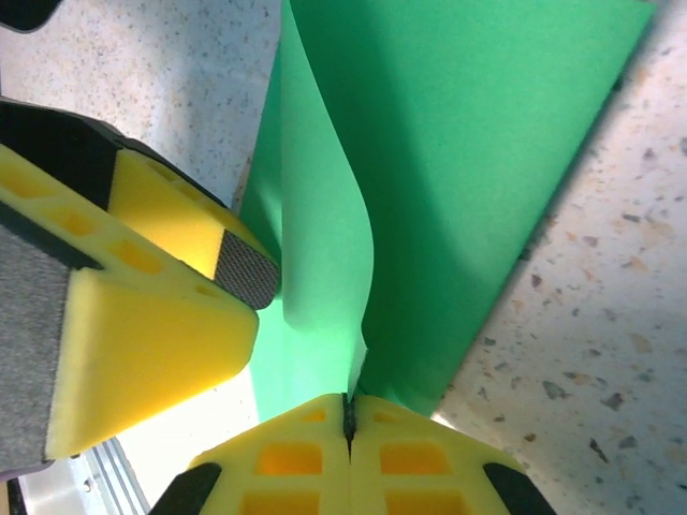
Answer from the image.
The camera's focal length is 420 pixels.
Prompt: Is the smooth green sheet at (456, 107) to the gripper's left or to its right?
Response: right

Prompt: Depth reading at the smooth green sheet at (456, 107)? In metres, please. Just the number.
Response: 0.084

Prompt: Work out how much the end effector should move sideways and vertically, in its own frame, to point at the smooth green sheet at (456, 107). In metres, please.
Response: right 0.021 and up 0.063

